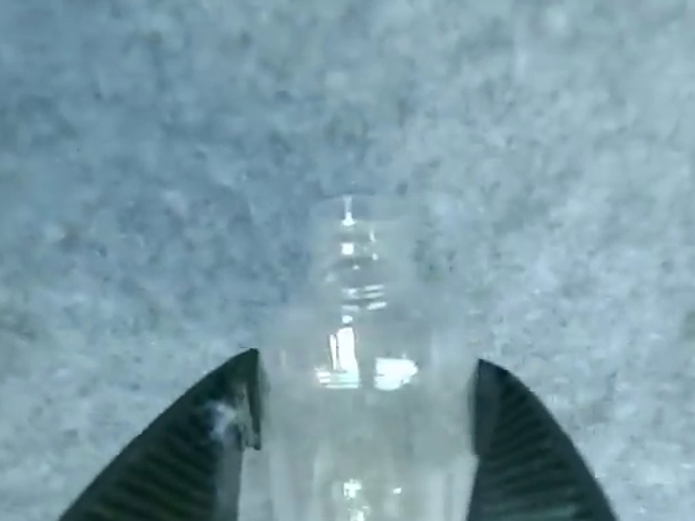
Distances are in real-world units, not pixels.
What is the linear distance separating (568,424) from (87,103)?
0.126 meters

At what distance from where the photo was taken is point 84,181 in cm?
12.3

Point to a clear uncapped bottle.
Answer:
[352, 282]

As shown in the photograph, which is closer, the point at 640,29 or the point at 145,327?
the point at 640,29

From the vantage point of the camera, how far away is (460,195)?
4.81 inches

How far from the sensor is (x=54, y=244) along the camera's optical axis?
0.129 metres

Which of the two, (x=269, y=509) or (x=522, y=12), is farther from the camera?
(x=269, y=509)

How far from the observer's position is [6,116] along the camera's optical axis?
0.119 metres

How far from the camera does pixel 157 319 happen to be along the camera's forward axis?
0.135 meters

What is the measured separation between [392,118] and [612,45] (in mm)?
41

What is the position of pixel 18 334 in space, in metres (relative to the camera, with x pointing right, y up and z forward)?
(-0.074, -0.017, 0.138)

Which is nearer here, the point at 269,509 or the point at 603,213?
the point at 603,213

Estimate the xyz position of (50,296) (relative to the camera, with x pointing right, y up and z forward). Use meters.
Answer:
(-0.065, -0.008, 0.134)

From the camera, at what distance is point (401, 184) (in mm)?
122

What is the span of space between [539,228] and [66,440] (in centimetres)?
12.2

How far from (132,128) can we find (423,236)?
61 millimetres

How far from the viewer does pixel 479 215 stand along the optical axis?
12.4cm

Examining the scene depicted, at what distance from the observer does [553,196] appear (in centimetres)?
12.2
